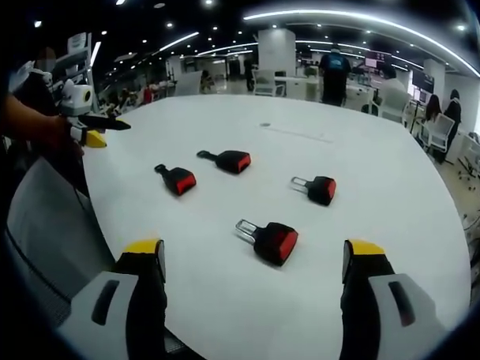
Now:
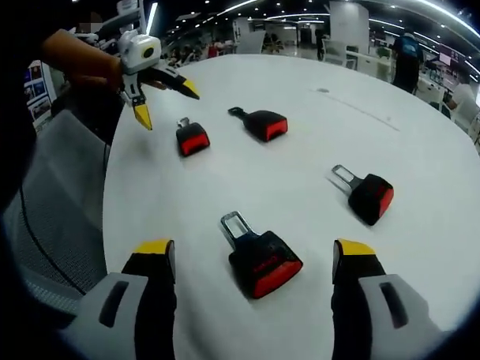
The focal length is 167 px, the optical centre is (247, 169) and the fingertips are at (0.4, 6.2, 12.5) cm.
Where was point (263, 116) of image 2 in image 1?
[231, 155]
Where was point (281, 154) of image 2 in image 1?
[251, 179]
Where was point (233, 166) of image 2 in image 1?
[221, 195]
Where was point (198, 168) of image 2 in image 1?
[195, 201]
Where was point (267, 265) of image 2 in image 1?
[280, 238]
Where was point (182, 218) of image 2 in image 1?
[201, 235]
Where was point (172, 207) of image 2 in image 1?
[189, 231]
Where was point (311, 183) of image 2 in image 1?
[280, 192]
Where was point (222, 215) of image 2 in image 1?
[234, 224]
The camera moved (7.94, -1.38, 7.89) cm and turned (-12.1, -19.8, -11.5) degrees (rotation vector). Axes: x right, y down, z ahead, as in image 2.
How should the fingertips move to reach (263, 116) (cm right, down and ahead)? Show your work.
In image 1: (231, 155)
Lens distortion: small
Corrected for the turn = (231, 155) rotated by (12.1, 19.8, 11.5) degrees = (297, 120)
Parallax in x = 297 - 263 = 34 px
Pixels from centre = 297 - 247 = 50 px
Depth = (focal length * move right - pixels from centre * move ahead) / parallax = (167 * 7.94 - 50 * 7.89) / 34 = (1325.98 - 394.5) / 34 = 931.48 / 34 = 27.4 cm
Right of the camera ~ 2.7 cm
Down from the camera ~ -9.1 cm
From the fingertips = (right, down, depth) - fingertips = (2.7, -9.1, 27.4) - (0.4, 6.2, 12.5) = (2.3, -15.3, 14.9) cm
Between the fingers? no
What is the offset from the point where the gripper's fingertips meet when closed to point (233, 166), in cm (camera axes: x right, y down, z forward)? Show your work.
In image 1: (221, 195)
Lens distortion: small
Corrected for the turn = (221, 195) rotated by (12.1, 19.8, 11.5) degrees = (278, 160)
Parallax in x = 278 - 233 = 45 px
Pixels from centre = 278 - 247 = 31 px
Depth = (focal length * move right - pixels from centre * move ahead) / parallax = (167 * 7.94 - 31 * 7.89) / 45 = (1325.98 - 244.59) / 45 = 1081.39 / 45 = 24.0 cm
Right of the camera = (x - centre x) * depth / focal length = (233 - 247) * 24.0 / 167 = -2.0 cm
Down from the camera = (y - centre y) * depth / focal length = (166 - 169) * 24.0 / 167 = -0.4 cm
From the fingertips = (right, down, depth) - fingertips = (-2.0, -0.4, 24.0) - (0.4, 6.2, 12.5) = (-2.4, -6.6, 11.5) cm
Between the fingers? no
